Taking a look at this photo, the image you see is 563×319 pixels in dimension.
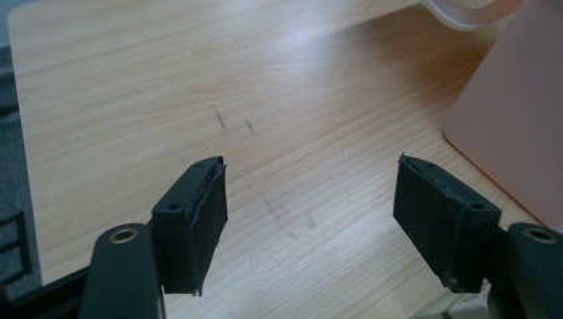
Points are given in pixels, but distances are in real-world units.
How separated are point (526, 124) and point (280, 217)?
0.175m

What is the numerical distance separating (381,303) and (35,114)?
1.037 feet

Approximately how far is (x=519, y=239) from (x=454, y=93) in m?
0.266

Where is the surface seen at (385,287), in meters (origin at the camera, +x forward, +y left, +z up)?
(0.182, -0.066, -0.081)

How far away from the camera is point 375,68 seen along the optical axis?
30.1 centimetres

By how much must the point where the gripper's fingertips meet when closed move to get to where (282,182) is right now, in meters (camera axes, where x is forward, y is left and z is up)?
(0.108, 0.009, -0.010)

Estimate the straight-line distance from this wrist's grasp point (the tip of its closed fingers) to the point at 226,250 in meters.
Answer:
0.106

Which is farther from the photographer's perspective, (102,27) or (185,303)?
(102,27)

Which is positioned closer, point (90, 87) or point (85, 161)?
point (85, 161)

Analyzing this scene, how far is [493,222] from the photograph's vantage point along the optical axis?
0.224 feet

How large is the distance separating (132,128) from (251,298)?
173mm

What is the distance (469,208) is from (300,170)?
16.3cm

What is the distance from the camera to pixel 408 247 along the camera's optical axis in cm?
19.7

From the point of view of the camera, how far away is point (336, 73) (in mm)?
295

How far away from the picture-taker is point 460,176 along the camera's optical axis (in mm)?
231

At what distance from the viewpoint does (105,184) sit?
0.710 ft

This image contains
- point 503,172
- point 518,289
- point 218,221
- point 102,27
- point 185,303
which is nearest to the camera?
point 518,289

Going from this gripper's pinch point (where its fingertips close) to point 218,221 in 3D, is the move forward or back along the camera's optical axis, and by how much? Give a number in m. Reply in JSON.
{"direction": "back", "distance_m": 0.019}

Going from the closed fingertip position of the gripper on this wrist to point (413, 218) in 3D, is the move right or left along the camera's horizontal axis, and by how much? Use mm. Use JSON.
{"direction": "right", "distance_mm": 33}

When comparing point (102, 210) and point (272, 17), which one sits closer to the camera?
point (102, 210)

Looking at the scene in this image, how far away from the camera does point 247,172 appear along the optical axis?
8.90 inches

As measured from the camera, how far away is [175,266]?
0.236 feet

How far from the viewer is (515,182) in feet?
0.692

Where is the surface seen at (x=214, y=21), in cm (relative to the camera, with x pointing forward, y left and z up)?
(33.8, 7.9, 16.2)

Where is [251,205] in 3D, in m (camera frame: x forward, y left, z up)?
(0.210, 0.022, -0.033)

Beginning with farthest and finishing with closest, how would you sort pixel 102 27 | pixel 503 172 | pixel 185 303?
1. pixel 102 27
2. pixel 503 172
3. pixel 185 303

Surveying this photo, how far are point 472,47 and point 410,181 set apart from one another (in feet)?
1.073
